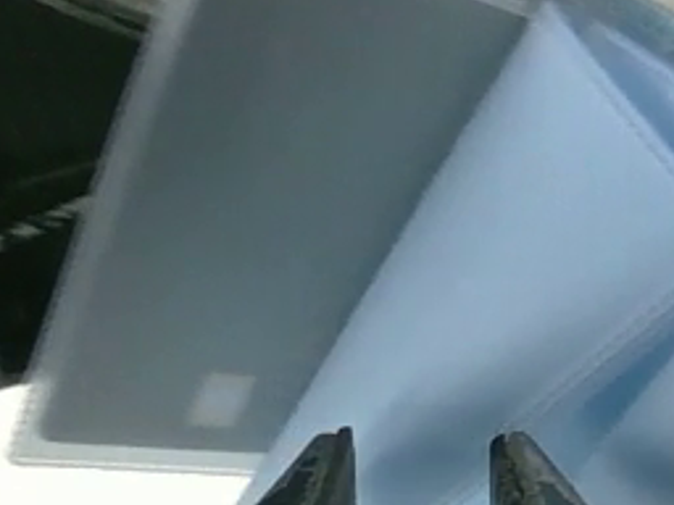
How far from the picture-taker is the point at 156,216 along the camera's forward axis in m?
0.163

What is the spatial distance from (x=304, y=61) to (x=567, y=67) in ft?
0.120

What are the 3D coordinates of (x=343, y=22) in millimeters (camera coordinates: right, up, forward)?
(1, 31, 157)

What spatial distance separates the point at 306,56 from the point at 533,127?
33 mm

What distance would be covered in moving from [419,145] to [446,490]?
5.2 centimetres

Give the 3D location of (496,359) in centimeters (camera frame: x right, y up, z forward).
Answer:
(2.3, -1.5, 16.1)

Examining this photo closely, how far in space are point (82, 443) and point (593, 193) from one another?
0.087m

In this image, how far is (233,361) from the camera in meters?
0.182

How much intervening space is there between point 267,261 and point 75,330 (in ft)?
0.098

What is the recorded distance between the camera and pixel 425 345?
0.172m

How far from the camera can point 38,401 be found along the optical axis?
0.172 metres

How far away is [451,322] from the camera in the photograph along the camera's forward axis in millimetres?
168

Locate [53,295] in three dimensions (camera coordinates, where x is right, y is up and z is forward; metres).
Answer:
(-0.042, -0.007, 0.175)

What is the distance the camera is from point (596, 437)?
155mm

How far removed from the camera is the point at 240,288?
17.5 centimetres

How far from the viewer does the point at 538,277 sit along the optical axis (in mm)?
157

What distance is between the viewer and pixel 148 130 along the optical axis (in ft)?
0.510
